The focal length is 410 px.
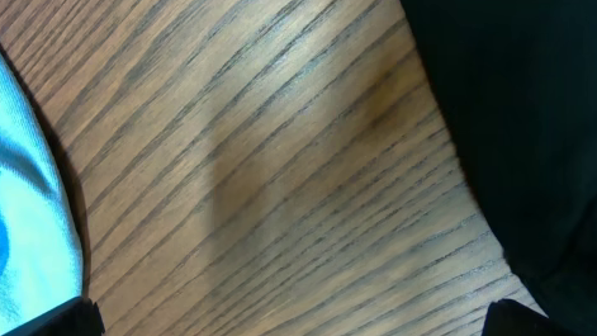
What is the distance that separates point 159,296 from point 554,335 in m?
0.15

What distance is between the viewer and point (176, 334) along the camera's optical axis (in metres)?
0.18

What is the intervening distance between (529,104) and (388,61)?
48 millimetres

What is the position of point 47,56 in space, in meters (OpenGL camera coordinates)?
(-0.096, 0.042, -0.154)

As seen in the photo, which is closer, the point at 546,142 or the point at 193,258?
the point at 546,142

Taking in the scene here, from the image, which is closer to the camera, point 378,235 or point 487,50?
point 487,50

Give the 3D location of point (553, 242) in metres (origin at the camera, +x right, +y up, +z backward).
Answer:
(0.091, -0.027, -0.147)

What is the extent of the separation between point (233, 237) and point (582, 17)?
141 mm

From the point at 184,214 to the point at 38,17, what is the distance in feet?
0.30

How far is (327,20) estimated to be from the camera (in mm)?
138

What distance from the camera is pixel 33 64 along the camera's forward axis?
15.5 centimetres

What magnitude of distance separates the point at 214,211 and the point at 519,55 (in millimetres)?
121

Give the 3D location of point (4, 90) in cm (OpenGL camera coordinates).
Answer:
(-11.6, 3.0, -15.8)

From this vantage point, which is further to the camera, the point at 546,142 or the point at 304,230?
the point at 304,230

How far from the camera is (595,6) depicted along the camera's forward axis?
0.13 metres

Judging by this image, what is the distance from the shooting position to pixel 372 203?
0.15 metres

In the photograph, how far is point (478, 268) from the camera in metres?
0.16

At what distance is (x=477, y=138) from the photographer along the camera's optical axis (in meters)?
0.14

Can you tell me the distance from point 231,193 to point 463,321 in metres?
0.10

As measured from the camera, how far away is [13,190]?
16.8 centimetres

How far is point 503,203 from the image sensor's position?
0.15 meters
